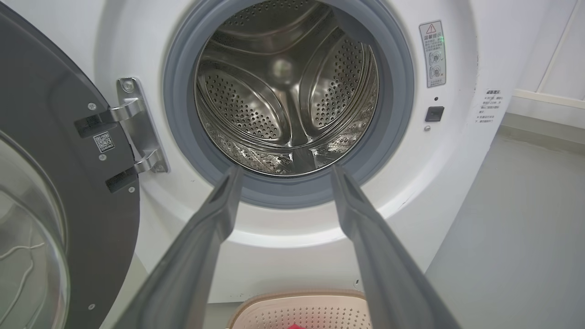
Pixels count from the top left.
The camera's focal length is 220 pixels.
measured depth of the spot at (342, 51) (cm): 64.4
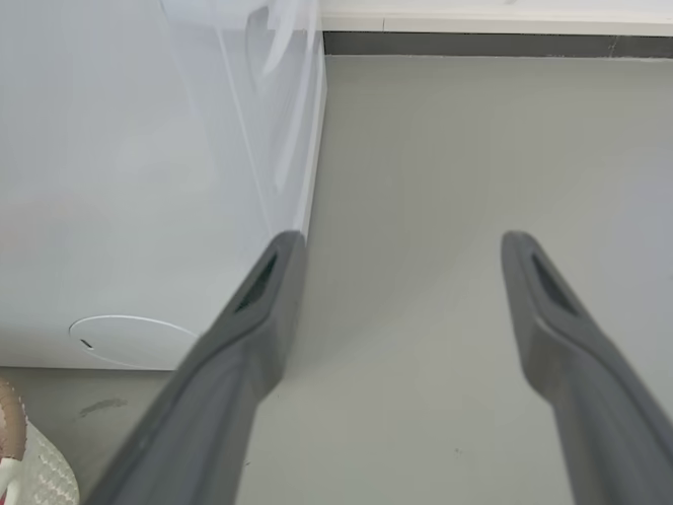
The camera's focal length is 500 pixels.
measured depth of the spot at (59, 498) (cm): 39.9
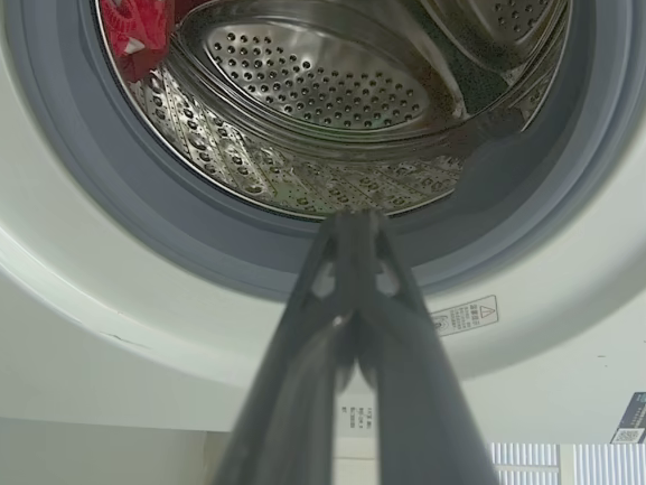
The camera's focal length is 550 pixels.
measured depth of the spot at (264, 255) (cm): 39.7
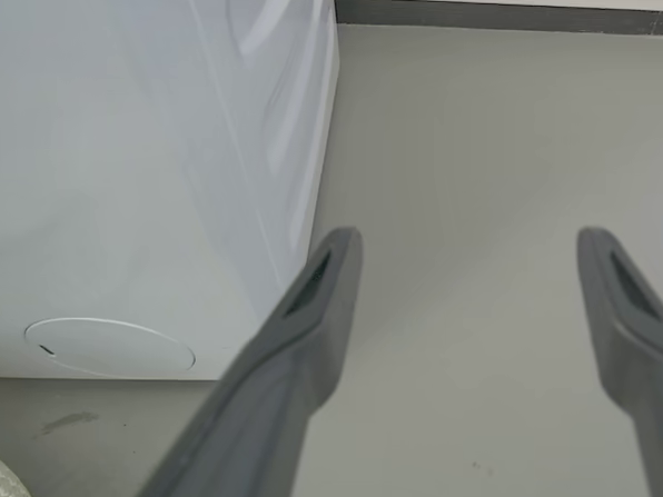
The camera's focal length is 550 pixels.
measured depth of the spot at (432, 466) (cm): 45.4
